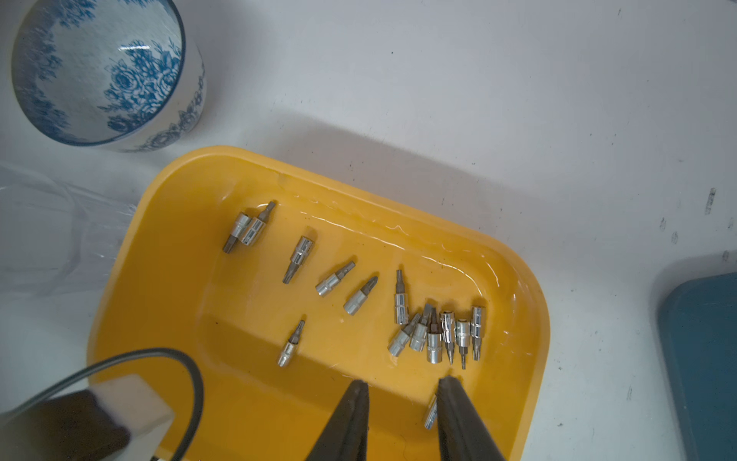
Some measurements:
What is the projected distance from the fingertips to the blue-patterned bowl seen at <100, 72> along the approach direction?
17.4 cm forward.
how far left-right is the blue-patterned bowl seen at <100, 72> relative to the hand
Close to 22.7 cm left.
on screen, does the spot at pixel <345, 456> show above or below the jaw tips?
In the shot, the spot at pixel <345, 456> is below the jaw tips.
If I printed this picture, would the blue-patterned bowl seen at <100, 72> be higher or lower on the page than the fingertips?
In the picture, the blue-patterned bowl seen at <100, 72> appears higher than the fingertips.
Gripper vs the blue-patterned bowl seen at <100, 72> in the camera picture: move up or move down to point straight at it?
Up.
